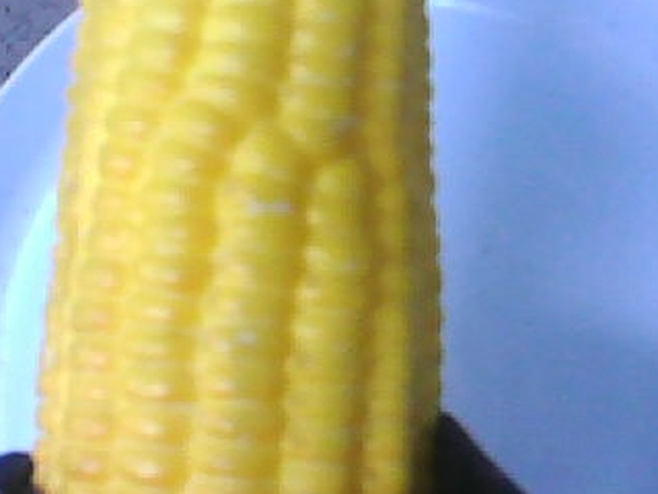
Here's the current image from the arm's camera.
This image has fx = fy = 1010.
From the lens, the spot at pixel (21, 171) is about eight inches away.
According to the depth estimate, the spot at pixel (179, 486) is three inches from the camera.
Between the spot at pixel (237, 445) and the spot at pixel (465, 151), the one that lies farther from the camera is the spot at pixel (465, 151).
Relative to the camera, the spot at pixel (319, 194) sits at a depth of four inches.
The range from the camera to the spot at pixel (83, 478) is three inches.
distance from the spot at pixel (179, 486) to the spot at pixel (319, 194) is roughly one inch
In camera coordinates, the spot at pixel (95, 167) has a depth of four inches.
